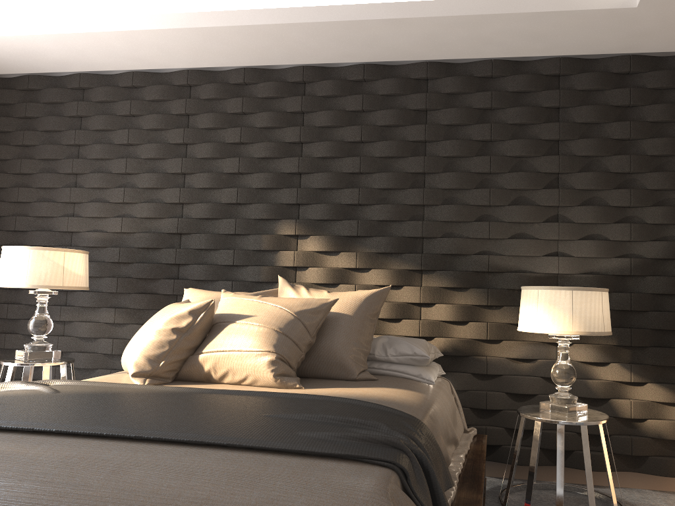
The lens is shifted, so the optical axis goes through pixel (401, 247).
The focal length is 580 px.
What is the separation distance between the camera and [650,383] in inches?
128

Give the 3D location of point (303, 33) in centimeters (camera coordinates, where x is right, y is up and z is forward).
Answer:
(-55, 121, 329)

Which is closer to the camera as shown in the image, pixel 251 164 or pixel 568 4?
pixel 568 4

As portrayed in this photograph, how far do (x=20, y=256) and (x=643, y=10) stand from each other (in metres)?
3.52

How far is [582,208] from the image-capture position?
337cm

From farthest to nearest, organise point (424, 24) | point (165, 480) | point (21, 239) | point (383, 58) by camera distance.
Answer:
point (21, 239) → point (383, 58) → point (424, 24) → point (165, 480)

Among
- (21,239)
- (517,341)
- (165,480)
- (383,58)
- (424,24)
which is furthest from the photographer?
(21,239)

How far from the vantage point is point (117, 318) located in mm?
3769

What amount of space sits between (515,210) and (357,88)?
49.8 inches

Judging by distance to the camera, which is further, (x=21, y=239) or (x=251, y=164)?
(x=21, y=239)

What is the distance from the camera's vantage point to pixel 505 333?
11.1ft

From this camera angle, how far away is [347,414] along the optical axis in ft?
6.44

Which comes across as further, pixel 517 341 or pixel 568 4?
pixel 517 341

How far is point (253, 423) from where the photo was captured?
176cm

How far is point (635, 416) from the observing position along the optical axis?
3.22m

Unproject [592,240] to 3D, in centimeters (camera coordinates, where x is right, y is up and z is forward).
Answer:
(110, 4, 334)

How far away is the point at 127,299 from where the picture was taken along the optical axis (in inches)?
150

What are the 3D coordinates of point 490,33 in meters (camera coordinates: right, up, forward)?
(0.49, 1.18, 3.21)

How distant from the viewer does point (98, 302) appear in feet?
12.5

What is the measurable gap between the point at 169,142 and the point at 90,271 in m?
1.00

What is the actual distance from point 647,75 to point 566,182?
777mm

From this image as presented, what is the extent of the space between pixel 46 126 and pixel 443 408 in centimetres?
333

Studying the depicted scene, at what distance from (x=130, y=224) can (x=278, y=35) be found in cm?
160
